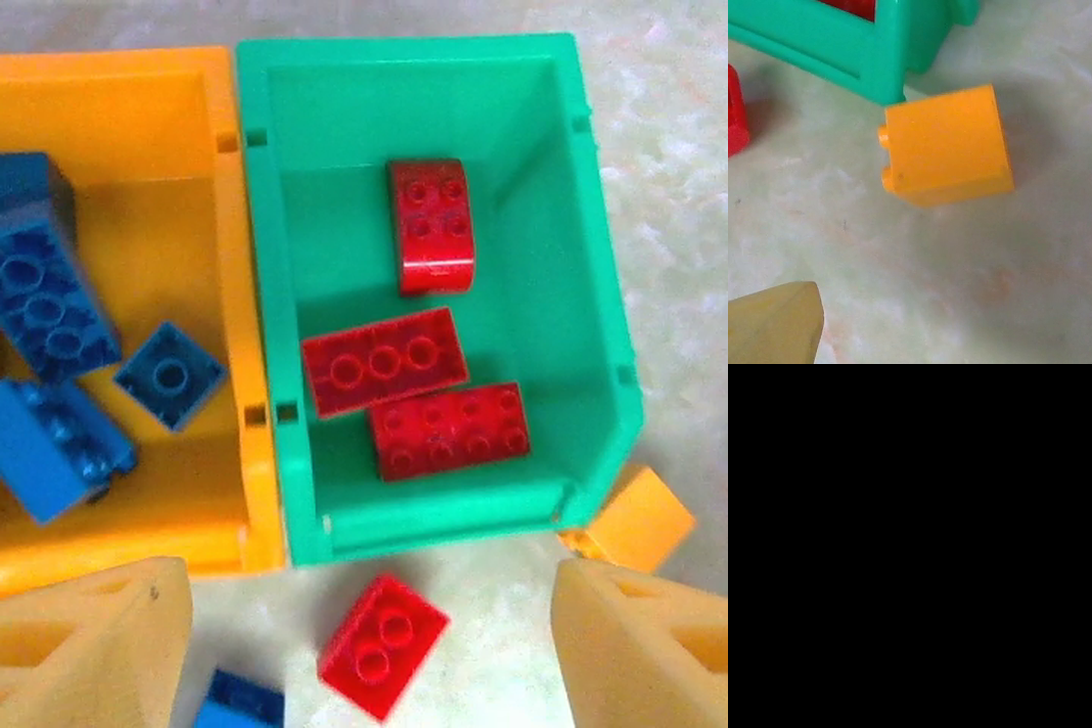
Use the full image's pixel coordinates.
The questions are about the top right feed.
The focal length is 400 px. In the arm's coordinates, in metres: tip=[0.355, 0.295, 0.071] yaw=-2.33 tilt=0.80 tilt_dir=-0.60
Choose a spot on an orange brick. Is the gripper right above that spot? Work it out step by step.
Orange brick: pixel (947, 144)
Going straight down, the gripper lands at: (1000, 292)
Offset right in the image: about -0.012 m
Offset up in the image: about 0.046 m
Image right, in the arm's axes = (cos(yaw), sin(yaw)) = (cos(-2.33), sin(-2.33)) = (-0.688, -0.725)
Image up, in the arm's axes = (-sin(yaw), cos(yaw)) = (0.725, -0.688)
Move = offset right * image right + offset up * image up = -0.012 * (-0.688, -0.725) + 0.046 * (0.725, -0.688) = (0.042, -0.023) m
Target = tip + move = (0.355, 0.295) + (0.042, -0.023) = (0.397, 0.272) m
Distance to move = sqrt(0.042^2 + (-0.023)^2) = 0.048 m
Lined up (within 0.02 m)? 0.048 >= 0.02, so no
